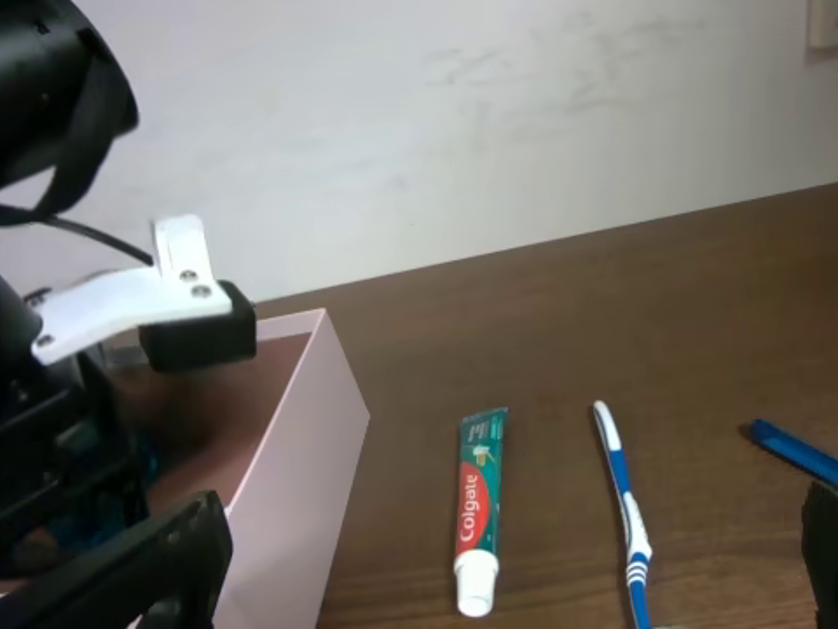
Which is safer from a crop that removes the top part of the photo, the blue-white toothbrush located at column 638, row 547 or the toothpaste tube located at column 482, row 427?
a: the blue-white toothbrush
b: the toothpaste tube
a: the blue-white toothbrush

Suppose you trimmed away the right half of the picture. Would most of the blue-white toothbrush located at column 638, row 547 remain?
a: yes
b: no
b: no

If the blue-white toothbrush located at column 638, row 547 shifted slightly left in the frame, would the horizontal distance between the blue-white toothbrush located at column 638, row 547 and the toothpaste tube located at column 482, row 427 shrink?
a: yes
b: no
a: yes

